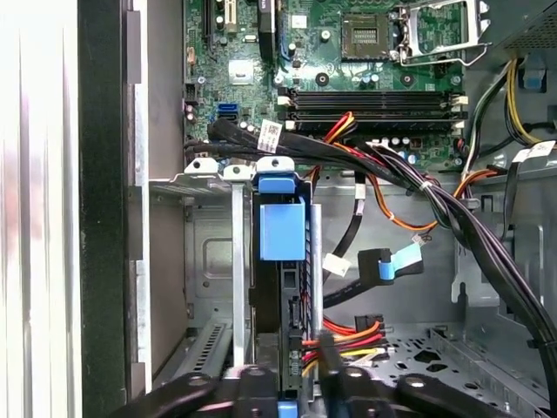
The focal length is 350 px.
Query: Quick one: depth of the spot at (140, 190)? Measure in cm.
Result: It's about 14.8 cm away.
Query: What's the distance to the spot at (195, 145) from the camera position? Measure in cm.
Result: I'd say 26.0 cm.
Query: The spot at (90, 394) — depth? Measure in cm.
Result: Close to 14.1 cm.
